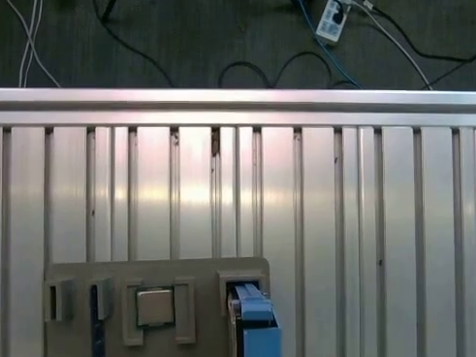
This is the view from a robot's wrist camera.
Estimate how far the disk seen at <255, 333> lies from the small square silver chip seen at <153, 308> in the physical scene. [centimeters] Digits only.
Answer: 16.3
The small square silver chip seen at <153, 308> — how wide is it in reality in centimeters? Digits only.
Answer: 3.2
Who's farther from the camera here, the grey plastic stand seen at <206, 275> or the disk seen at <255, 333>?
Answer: grey plastic stand
